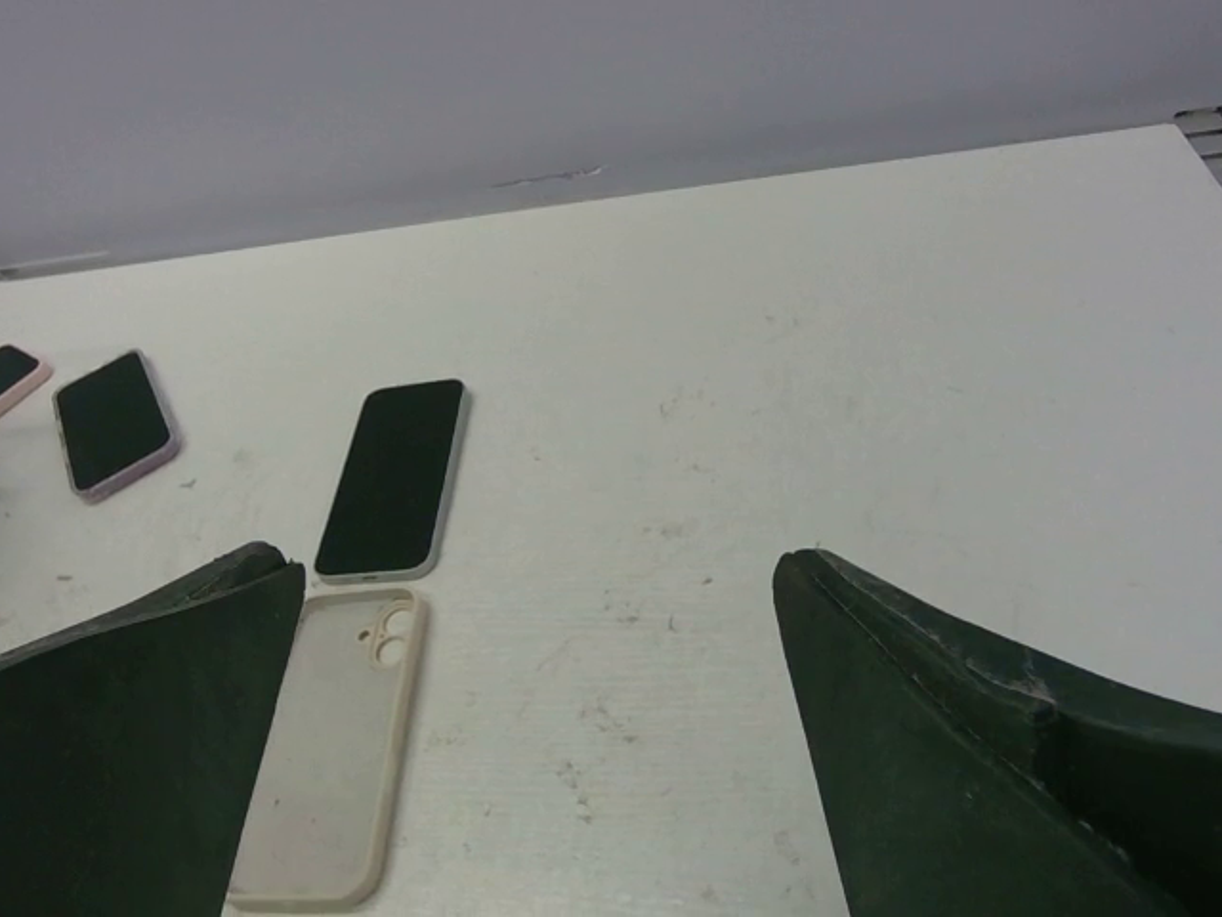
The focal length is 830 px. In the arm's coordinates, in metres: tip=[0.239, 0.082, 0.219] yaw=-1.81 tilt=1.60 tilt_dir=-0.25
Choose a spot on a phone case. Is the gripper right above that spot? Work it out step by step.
Phone case: pixel (310, 858)
Going straight down, the gripper lands at: (681, 894)
Error right in the image ≈ -0.157 m
Error up in the image ≈ 0.022 m
Image right, in the arm's axes = (cos(yaw), sin(yaw)) = (cos(-1.81), sin(-1.81)) = (-0.237, -0.972)
Image up, in the arm's axes = (-sin(yaw), cos(yaw)) = (0.972, -0.237)
Move = error right × image right + error up × image up = -0.157 × (-0.237, -0.972) + 0.022 × (0.972, -0.237) = (0.059, 0.147) m
Target = tip + move = (0.239, 0.082) + (0.059, 0.147) = (0.298, 0.229) m
Length of the move = √(0.059² + 0.147²) = 0.158 m
Lined up (within 0.02 m)? 0.158 ≥ 0.02, so no
